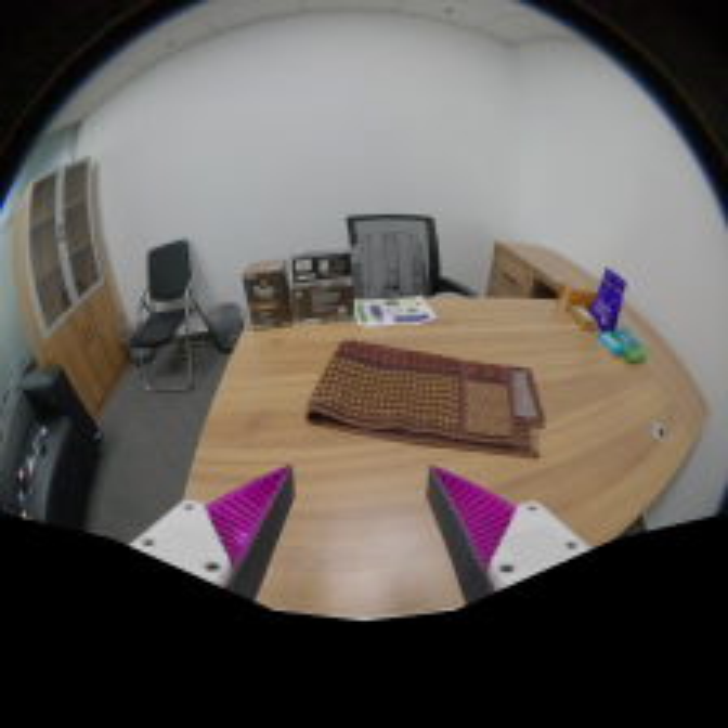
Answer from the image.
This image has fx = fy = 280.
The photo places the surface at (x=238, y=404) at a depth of 0.5 m.
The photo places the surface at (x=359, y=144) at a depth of 1.3 m.
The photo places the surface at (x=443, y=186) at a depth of 1.5 m.
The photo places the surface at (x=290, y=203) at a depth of 1.5 m.
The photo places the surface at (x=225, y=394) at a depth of 0.5 m.
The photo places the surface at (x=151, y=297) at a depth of 1.5 m.
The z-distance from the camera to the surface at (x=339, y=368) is 0.5 m.
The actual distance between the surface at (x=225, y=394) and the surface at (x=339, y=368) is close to 0.2 m.
